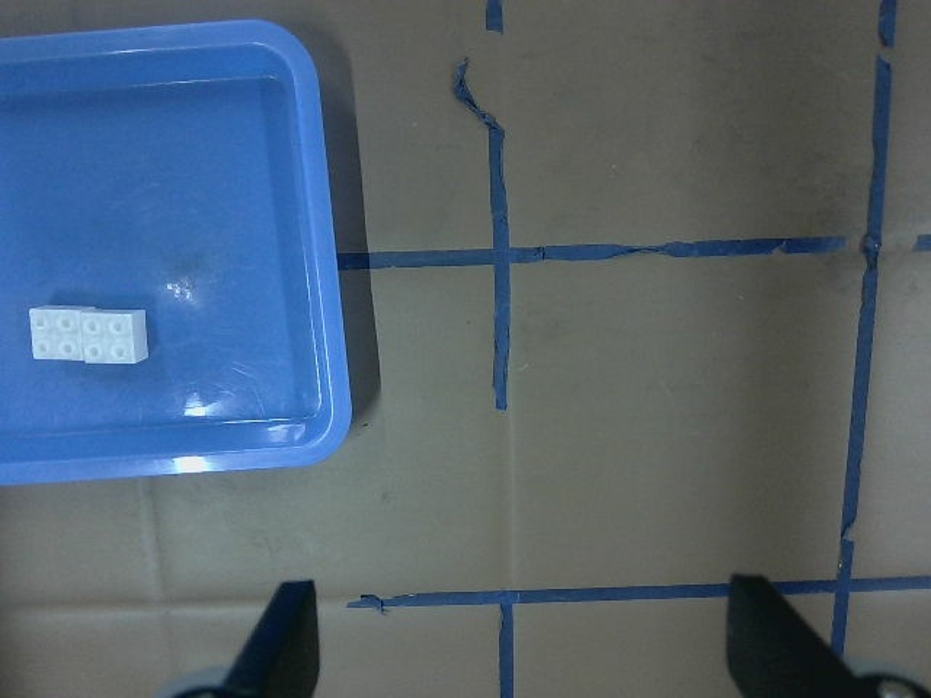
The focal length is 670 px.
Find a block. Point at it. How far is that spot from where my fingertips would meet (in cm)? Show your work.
Where the fingertips would meet: pixel (519, 597), depth ≈ 16.0 cm
Block: pixel (114, 333), depth ≈ 41.7 cm
Ahead = object depth - fingertip depth = 41.7 - 16.0 = 25.7 cm
Right of the fingertips ≈ -23.4 cm
Down from the fingertips ≈ -6.7 cm
Distance = sqrt(ahead^2 + right^2 + down^2) = sqrt(25.7^2 + (-23.4)^2 + (-6.7)^2) = 35.4 cm
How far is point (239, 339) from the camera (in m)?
0.437
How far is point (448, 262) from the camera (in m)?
0.430
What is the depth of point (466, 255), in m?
0.429
